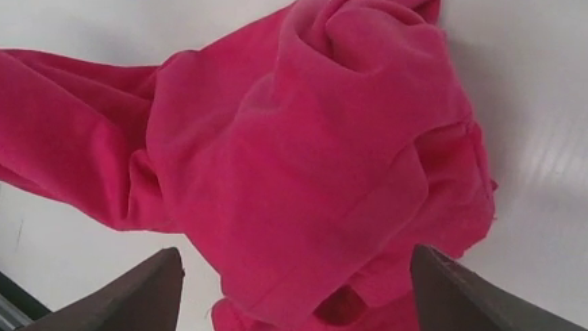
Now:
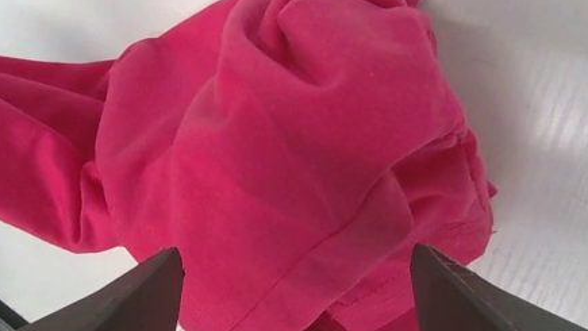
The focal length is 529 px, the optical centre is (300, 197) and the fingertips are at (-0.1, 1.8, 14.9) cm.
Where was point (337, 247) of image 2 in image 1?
[368, 215]
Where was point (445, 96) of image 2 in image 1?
[458, 91]
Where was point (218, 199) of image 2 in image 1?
[264, 176]
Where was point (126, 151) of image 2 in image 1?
[178, 140]
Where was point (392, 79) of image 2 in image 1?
[421, 75]
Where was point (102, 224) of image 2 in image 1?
[148, 204]
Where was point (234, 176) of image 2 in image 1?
[281, 155]
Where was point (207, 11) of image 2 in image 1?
[247, 28]
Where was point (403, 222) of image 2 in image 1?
[421, 191]
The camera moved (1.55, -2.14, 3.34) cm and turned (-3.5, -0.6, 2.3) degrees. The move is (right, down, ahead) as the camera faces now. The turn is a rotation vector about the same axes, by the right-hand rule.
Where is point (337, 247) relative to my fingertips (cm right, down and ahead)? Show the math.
In image 1: (368, 215)
Lens distortion: small
Corrected for the turn = (368, 215) rotated by (3.5, 0.6, -2.3) degrees = (374, 180)
Shift in y = 180 − 247 = -67 px
Pixels from centre = 180 − 197 = -17 px
Depth = (focal length × move down − pixels from centre × move ahead) / shift = (529 × (-2.14) − (-17) × 3.34) / (-67) = (-1132.06 − (-56.78)) / (-67) = -1075.28 / (-67) = 16.0 cm
Right of the camera = (x − centre x) × depth / focal length = (337 − 300) × 16.0 / 529 = 1.1 cm
Down from the camera = (y − centre y) × depth / focal length = (247 − 197) × 16.0 / 529 = 1.5 cm
From the fingertips = (right, down, depth) − fingertips = (1.1, 1.5, 16.0) − (-0.1, 1.8, 14.9) = (1.2, -0.3, 1.1) cm
Between the fingers? maybe
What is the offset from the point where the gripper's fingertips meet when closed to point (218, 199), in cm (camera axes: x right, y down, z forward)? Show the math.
In image 1: (264, 176)
Lens distortion: small
Corrected for the turn = (264, 176) rotated by (3.5, 0.6, -2.3) degrees = (268, 145)
Shift in y = 145 − 199 = -54 px
Pixels from centre = 145 − 197 = -52 px
Depth = (focal length × move down − pixels from centre × move ahead) / shift = (529 × (-2.14) − (-52) × 3.34) / (-54) = (-1132.06 − (-173.68)) / (-54) = -958.38 / (-54) = 17.7 cm
Right of the camera = (x − centre x) × depth / focal length = (218 − 300) × 17.7 / 529 = -2.7 cm
Down from the camera = (y − centre y) × depth / focal length = (199 − 197) × 17.7 / 529 = 0.1 cm
From the fingertips = (right, down, depth) − fingertips = (-2.7, 0.1, 17.7) − (-0.1, 1.8, 14.9) = (-2.6, -1.7, 2.8) cm
Between the fingers? no
